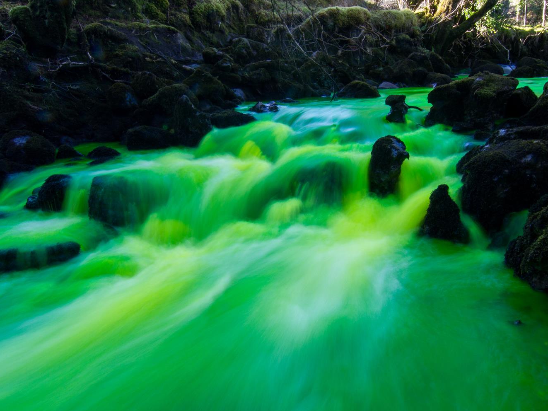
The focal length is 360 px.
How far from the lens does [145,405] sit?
2474 millimetres

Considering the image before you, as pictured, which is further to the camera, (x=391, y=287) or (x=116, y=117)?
(x=116, y=117)

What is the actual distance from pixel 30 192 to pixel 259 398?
20.4 feet

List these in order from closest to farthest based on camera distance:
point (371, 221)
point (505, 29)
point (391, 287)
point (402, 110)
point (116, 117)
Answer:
point (391, 287), point (371, 221), point (402, 110), point (116, 117), point (505, 29)

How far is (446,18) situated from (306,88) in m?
9.71

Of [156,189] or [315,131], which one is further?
[315,131]

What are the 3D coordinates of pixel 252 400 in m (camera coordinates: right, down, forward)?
(-0.14, 1.32, 2.43)

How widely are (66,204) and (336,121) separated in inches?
229

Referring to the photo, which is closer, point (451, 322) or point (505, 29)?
point (451, 322)

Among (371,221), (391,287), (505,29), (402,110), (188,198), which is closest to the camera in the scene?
(391,287)

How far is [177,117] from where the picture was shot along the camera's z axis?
8.81 metres

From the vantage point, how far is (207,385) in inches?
102

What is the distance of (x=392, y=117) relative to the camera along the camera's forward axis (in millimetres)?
8081

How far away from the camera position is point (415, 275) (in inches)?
137

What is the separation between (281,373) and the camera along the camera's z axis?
2621 mm

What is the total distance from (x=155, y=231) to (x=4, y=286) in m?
1.81

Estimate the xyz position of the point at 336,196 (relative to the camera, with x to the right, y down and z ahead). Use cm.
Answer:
(100, -15, 556)

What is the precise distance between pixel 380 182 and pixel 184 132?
531 centimetres

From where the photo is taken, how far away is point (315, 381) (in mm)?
2491

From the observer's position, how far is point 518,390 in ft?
6.69

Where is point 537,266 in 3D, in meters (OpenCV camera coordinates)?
(2.06, 0.48, 2.58)

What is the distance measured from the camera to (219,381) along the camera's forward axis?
2613 millimetres

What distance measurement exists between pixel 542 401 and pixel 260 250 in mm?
3274
